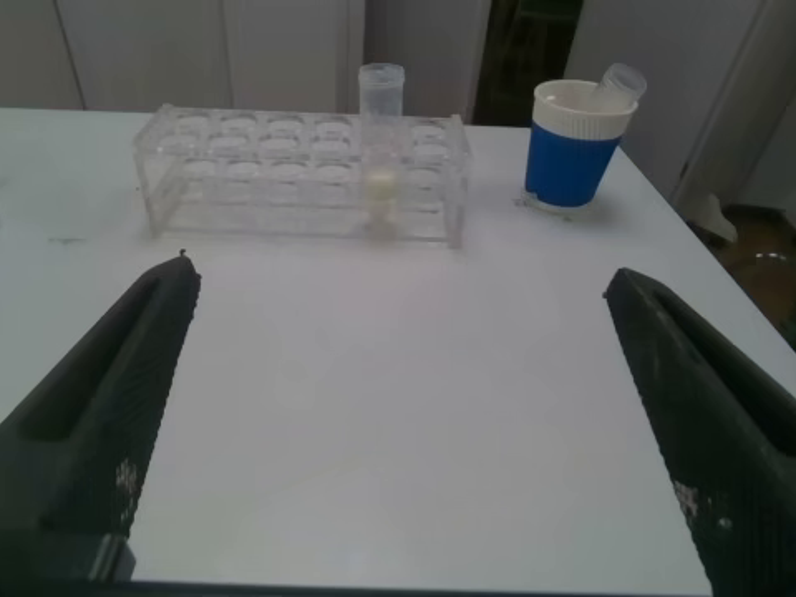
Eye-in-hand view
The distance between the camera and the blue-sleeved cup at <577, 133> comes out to 405 mm.
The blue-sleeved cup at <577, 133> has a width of 65 mm.
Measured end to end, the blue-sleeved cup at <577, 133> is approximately 106 mm.
